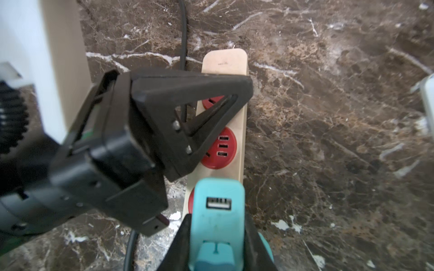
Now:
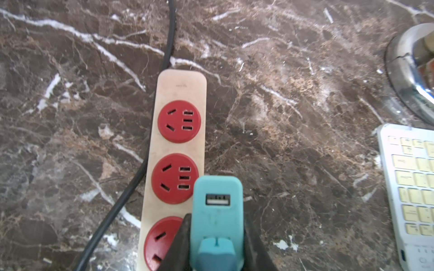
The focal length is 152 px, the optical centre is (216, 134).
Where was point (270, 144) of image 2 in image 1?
[265, 121]
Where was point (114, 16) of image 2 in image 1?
[125, 36]
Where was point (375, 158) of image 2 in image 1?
[417, 122]
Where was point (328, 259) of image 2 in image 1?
[342, 245]
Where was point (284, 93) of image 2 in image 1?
[280, 65]
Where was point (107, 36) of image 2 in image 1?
[121, 53]
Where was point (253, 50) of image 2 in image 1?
[245, 29]
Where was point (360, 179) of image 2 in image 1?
[390, 150]
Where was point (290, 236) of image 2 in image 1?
[291, 216]
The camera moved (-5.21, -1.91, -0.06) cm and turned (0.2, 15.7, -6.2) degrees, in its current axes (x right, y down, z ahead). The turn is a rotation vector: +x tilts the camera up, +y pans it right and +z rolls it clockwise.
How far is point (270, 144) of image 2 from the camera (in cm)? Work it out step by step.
In image 1: (265, 121)
Lens distortion: small
Corrected for the turn = (265, 121) rotated by (-0.2, -15.7, 6.2) degrees = (223, 125)
Disparity in x = 223 - 270 = -47 px
Pixels from centre = 223 - 216 = 7 px
Depth = (focal length * move right - pixels from centre * move ahead) / disparity = (152 * (-5.21) - 7 * (-0.06)) / (-47) = (-791.92 - (-0.42)) / (-47) = -791.5 / (-47) = 16.8 cm
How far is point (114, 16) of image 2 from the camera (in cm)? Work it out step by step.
In image 1: (125, 36)
Lens distortion: small, but non-square pixels can throw off triangulation
Estimated depth: about 18.4 cm
